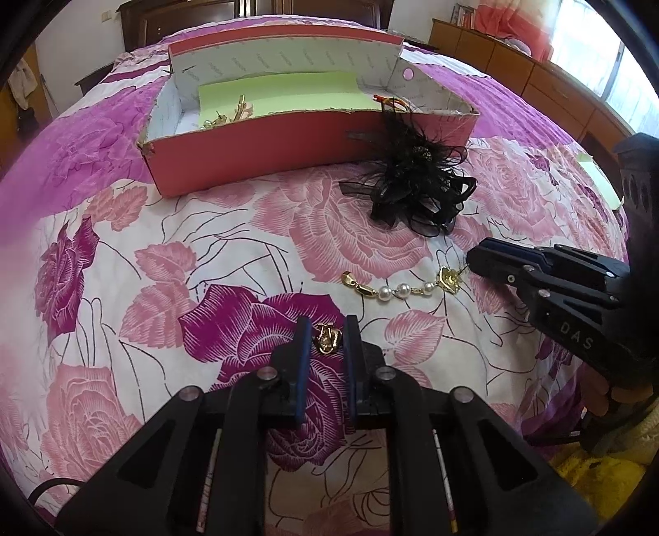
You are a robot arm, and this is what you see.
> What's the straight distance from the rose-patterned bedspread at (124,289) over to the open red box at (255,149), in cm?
~11.2 centimeters
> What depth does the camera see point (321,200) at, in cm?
It's roughly 15.4 centimeters from the lens.
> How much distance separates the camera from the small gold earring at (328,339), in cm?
Estimated at 10.9 centimeters.
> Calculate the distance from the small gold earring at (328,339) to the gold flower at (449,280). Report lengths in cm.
Close to 7.7 centimeters.
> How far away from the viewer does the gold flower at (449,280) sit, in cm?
13.2 centimeters, roughly.
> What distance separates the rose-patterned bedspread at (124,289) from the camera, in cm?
Approximately 10.6 centimeters.
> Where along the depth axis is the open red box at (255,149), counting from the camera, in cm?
I'd estimate 13.9 centimeters.
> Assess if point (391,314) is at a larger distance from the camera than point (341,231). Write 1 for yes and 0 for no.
0
